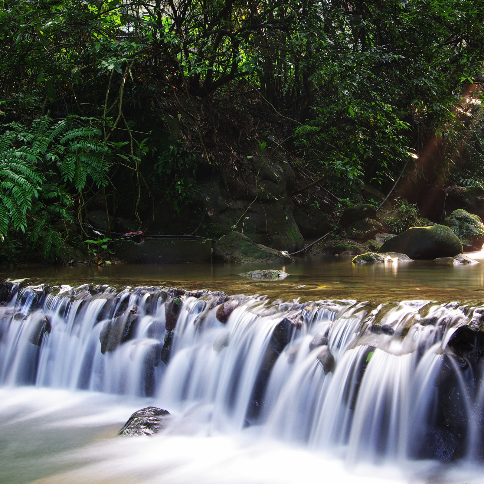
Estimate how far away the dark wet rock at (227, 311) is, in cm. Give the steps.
Edges: (235, 299), (220, 322)
True span ≈ 23.7 cm
Apparent span = √((235 - 220)² + (322 - 299)²) = 27 px
Focal length ≈ 460 px
Distance = focal length × true span / apparent span = 460 × 23.7 / 27 = 403.8 cm
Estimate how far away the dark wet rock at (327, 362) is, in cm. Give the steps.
Edges: (322, 351), (332, 372)
True span ≈ 16.7 cm
Apparent span = √((332 - 322)² + (372 - 351)²) = 23 px
Distance = focal length × true span / apparent span = 460 × 16.7 / 23 = 334.0 cm
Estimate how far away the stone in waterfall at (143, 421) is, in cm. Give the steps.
Edges: (118, 434), (169, 412)
True span ≈ 39.5 cm
Apparent span = √((169 - 118)² + (434 - 412)²) = 56 px
Distance = focal length × true span / apparent span = 460 × 39.5 / 56 = 324.5 cm
